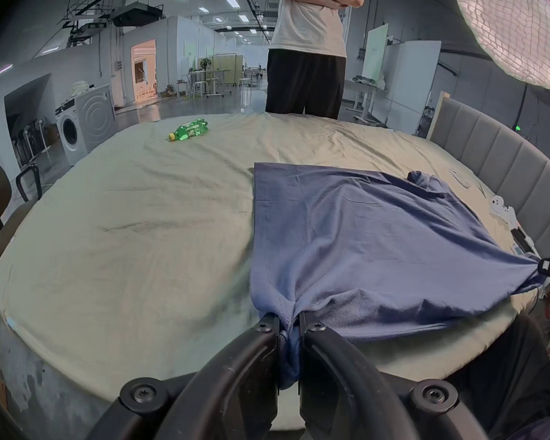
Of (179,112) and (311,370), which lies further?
(179,112)

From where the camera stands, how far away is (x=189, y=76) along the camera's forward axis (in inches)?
187.81

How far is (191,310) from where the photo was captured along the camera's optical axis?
217 mm

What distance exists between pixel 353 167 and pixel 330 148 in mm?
135

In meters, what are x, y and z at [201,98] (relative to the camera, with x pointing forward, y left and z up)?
(4.431, 1.983, 3.241)

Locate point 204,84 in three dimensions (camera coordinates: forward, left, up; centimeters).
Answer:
(460.2, 207.1, 387.9)

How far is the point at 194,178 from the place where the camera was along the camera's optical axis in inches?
17.07

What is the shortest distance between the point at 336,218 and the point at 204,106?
4.511m

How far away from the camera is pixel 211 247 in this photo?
0.949 ft

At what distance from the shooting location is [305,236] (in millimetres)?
299

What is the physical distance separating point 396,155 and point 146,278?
85.8cm

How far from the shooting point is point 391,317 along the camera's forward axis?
0.183 meters

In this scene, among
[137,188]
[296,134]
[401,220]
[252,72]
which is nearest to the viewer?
[401,220]

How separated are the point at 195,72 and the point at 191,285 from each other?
6.713 m

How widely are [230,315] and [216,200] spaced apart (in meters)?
0.226

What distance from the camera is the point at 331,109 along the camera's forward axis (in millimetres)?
931

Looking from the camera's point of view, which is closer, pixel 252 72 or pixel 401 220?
pixel 401 220

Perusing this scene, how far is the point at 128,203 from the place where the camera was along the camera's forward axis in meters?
0.364

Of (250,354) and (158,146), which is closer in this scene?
(250,354)

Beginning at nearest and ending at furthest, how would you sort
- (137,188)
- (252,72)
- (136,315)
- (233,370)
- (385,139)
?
(233,370)
(136,315)
(137,188)
(385,139)
(252,72)

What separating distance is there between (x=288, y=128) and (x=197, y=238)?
2.060 feet

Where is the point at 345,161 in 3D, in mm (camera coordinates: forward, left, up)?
(545, -206, 176)

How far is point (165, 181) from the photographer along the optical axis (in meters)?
0.424
